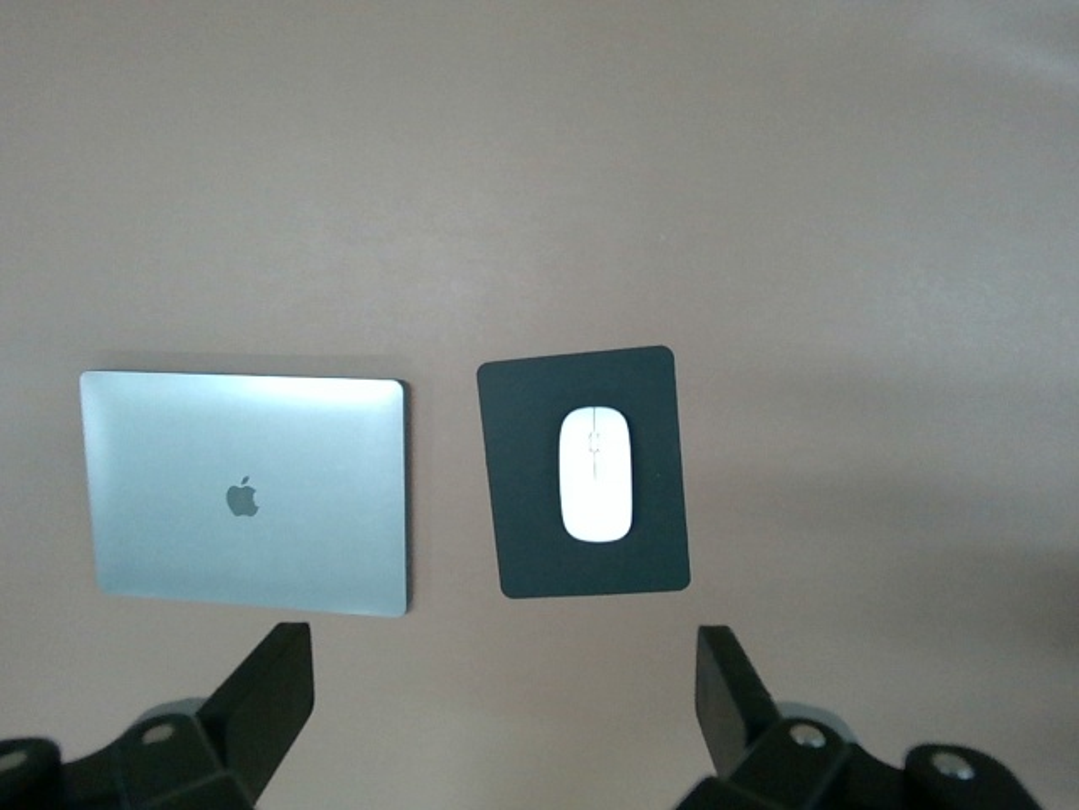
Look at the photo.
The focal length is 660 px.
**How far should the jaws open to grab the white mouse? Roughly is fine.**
6 cm

